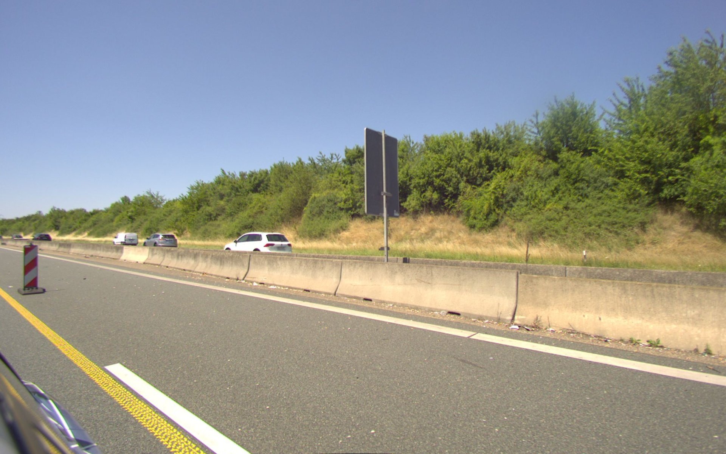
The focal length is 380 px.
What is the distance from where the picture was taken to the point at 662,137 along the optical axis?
2569cm

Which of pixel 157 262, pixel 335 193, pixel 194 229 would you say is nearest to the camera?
pixel 157 262

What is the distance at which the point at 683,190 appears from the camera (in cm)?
2522

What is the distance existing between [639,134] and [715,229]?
7.72 m

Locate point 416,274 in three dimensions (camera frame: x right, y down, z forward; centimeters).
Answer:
(113, 91, 723)

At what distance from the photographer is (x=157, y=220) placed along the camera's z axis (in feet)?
244

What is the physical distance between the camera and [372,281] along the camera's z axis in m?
7.96

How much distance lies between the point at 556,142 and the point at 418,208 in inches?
508

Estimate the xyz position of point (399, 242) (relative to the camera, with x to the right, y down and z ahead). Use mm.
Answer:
(3878, 1490, 35122)

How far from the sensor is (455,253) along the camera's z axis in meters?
27.1

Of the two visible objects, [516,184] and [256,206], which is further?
[256,206]

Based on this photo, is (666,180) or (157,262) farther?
(666,180)

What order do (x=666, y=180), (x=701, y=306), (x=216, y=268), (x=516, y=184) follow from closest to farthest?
1. (x=701, y=306)
2. (x=216, y=268)
3. (x=666, y=180)
4. (x=516, y=184)

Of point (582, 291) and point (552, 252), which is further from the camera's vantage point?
point (552, 252)

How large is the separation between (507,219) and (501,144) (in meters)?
7.53

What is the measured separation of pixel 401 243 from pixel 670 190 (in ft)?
64.9

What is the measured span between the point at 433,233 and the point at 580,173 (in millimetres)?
12464

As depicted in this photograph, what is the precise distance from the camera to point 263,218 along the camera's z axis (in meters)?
51.0

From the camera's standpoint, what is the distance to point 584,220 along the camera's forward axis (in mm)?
26188

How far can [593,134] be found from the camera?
3041 centimetres

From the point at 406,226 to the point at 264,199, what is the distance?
87.8 feet

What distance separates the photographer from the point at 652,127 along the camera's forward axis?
2706cm

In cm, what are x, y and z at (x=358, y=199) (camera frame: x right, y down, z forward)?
(15, -291, 4364)
